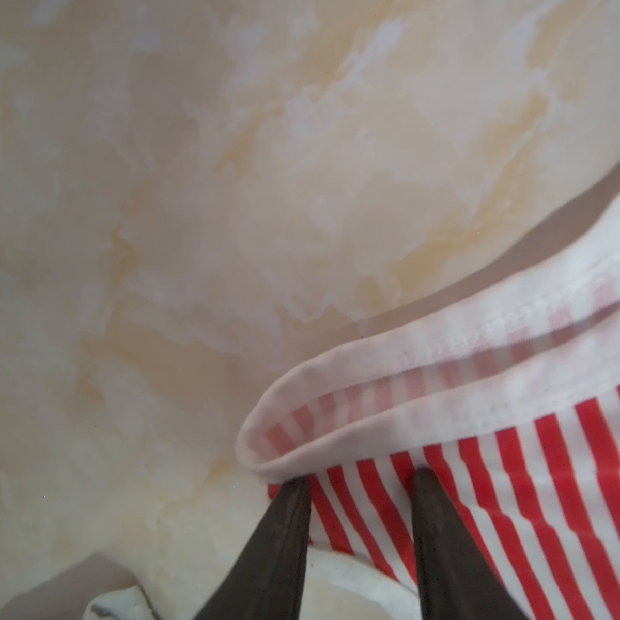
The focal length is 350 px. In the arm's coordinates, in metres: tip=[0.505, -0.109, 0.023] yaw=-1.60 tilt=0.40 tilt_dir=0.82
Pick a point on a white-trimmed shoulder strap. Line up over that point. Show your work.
White-trimmed shoulder strap: at (391, 429)
Spot straight below the gripper: (352, 497)
Gap right in the image ≈ 0.010 m
Gap up in the image ≈ 0.022 m
Image right, in the arm's axes = (cos(yaw), sin(yaw)) = (cos(-1.60), sin(-1.60)) = (-0.029, -1.000)
Image up, in the arm's axes = (-sin(yaw), cos(yaw)) = (1.000, -0.029)
Move = gap right × image right + gap up × image up = 0.010 × (-0.029, -1.000) + 0.022 × (1.000, -0.029) = (0.022, -0.011) m
Goal = tip + move = (0.505, -0.109) + (0.022, -0.011) = (0.527, -0.120) m
Length of the move = √(0.022² + (-0.011)²) = 0.025 m
Lined up before the move (within 0.02 m)? 0.025 ≥ 0.02, so no
